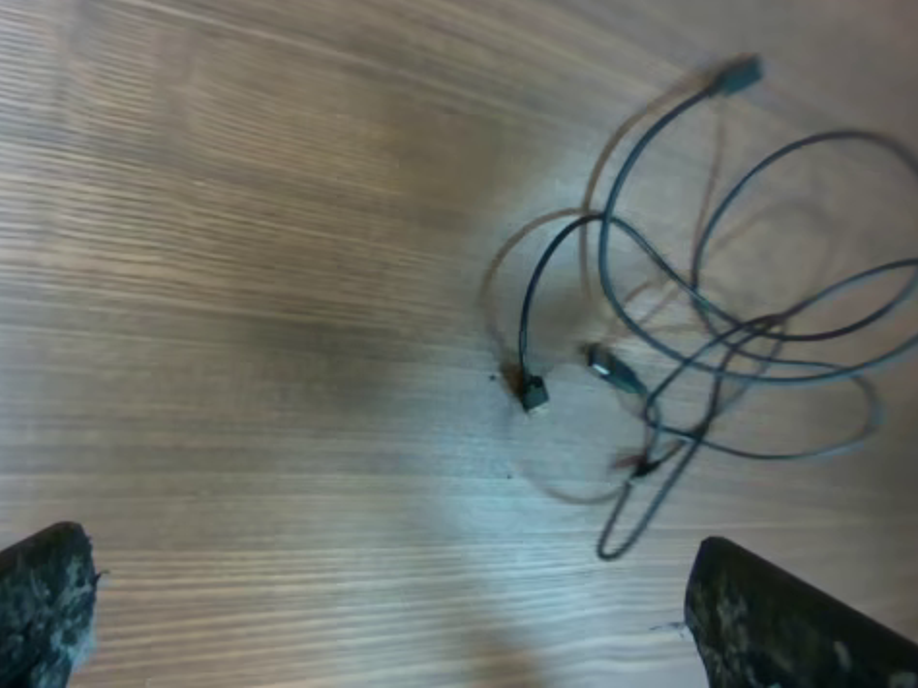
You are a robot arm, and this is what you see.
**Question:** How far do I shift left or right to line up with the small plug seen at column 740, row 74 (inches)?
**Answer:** 6.8 inches right

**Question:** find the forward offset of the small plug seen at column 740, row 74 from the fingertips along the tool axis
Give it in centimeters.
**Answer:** Around 27.6 centimeters

